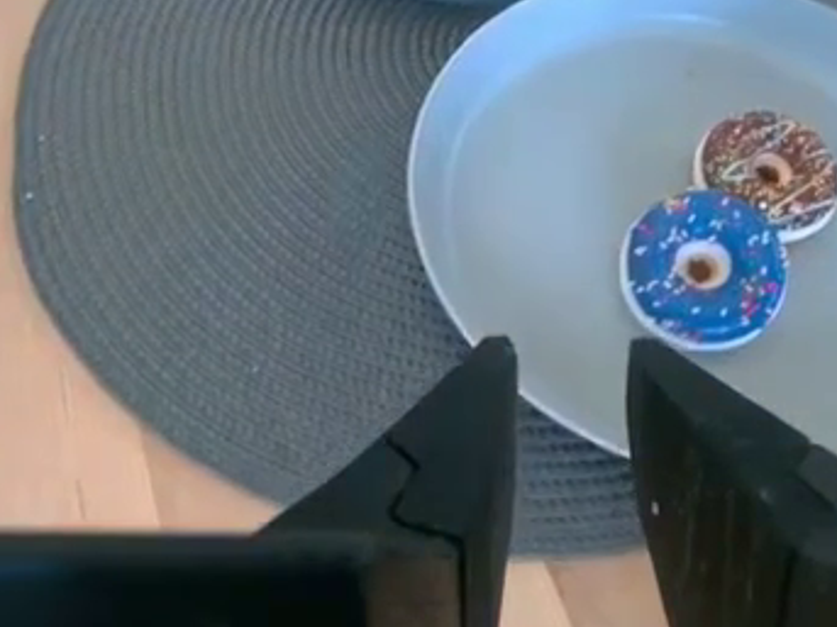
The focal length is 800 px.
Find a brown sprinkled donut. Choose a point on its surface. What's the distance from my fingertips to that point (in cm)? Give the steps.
Where the fingertips would meet: at (578, 391), depth ≈ 10.9 cm
Brown sprinkled donut: at (765, 159), depth ≈ 26.6 cm
Forward = object depth - fingertip depth = 26.6 - 10.9 = 15.7 cm
Right of the fingertips ≈ 7.8 cm
Down from the fingertips ≈ -5.1 cm
Total distance = sqrt(forward^2 + right^2 + down^2) = sqrt(15.7^2 + 7.8^2 + (-5.1)^2) = 18.3 cm
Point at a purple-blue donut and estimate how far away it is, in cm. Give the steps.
Pixel: (706, 267)
Edges: (623, 270), (786, 270)
Size in pixels = 786 - 623 = 163 px
True size ≈ 4.8 cm
Distance = focal length * true size / size in pixels = 800 * 4.8 / 163 = 23.6 cm
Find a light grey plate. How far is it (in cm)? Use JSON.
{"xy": [586, 86], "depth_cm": 29.2}
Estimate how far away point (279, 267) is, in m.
0.253
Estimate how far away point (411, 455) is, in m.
0.072
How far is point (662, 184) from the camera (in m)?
0.274
